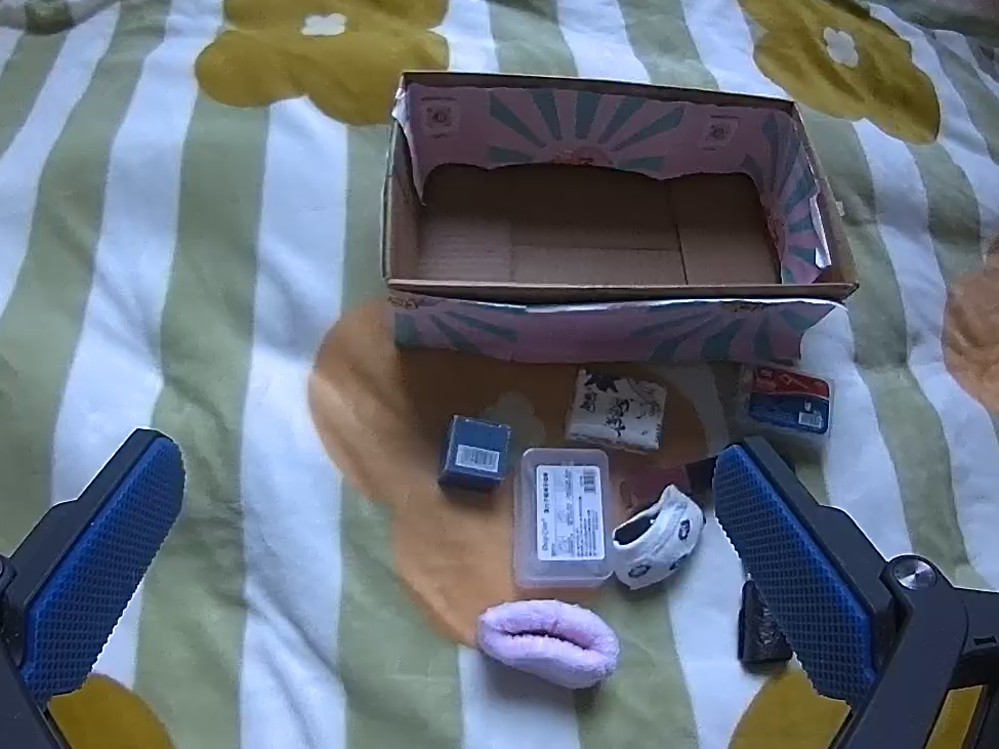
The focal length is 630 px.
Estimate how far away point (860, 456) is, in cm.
41.3
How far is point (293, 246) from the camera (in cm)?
51.4
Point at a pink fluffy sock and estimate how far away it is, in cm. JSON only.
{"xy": [547, 640], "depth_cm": 32.9}
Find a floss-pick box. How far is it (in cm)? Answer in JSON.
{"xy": [789, 399], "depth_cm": 41.5}
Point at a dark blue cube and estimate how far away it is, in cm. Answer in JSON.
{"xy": [475, 452], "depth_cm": 41.7}
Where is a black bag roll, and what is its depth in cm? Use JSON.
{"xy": [758, 632], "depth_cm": 32.3}
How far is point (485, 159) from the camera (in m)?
0.532
